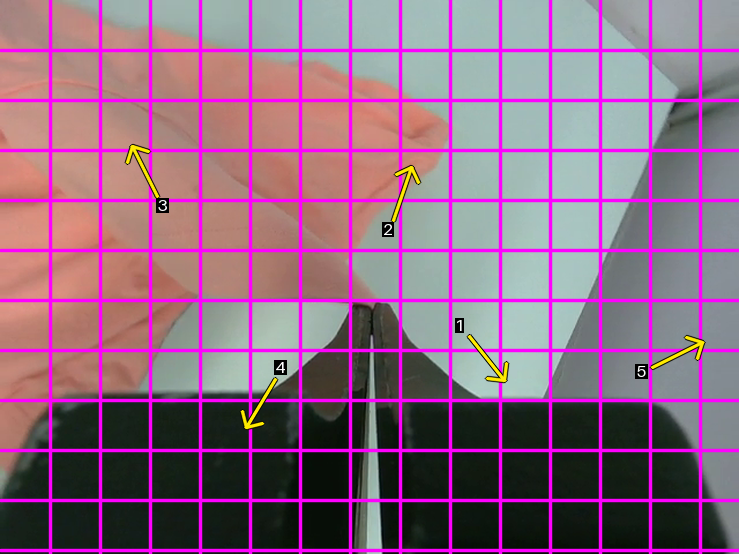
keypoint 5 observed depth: 14.4 inches
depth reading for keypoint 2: 15.5 inches
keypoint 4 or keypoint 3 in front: Keypoint 4
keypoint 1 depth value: 16.5 inches
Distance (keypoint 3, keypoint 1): 14.1 inches
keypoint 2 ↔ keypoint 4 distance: 14.9 inches
